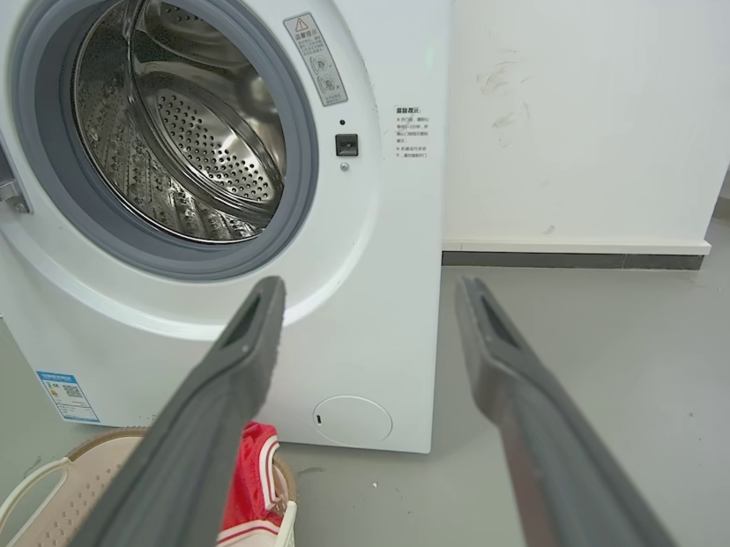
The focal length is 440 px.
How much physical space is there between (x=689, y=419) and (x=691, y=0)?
76.3 cm

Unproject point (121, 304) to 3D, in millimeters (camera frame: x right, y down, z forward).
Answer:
(-326, 41, 575)

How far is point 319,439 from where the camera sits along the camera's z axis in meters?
0.655

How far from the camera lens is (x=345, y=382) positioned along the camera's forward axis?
58.0cm

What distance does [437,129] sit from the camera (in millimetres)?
392

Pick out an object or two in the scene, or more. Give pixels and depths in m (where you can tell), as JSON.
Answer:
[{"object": "white laundry basket", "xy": [31, 508]}, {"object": "washing machine", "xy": [383, 322], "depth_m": 0.518}, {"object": "dark skirting", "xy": [577, 262], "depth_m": 1.103}]

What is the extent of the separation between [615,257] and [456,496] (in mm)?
763

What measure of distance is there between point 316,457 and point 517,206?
722 mm

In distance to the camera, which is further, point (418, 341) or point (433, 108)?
point (418, 341)

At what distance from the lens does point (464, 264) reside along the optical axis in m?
1.138

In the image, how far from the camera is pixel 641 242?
3.451 feet

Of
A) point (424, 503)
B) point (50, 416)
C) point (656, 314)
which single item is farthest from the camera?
point (656, 314)

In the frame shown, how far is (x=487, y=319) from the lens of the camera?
0.321 feet

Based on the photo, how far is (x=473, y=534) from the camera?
0.574 m

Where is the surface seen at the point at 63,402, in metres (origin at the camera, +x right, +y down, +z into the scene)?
(-0.484, 0.207, 0.688)

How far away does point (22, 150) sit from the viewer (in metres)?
0.481

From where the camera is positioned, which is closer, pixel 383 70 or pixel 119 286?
pixel 383 70

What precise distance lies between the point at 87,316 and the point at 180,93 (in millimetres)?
445
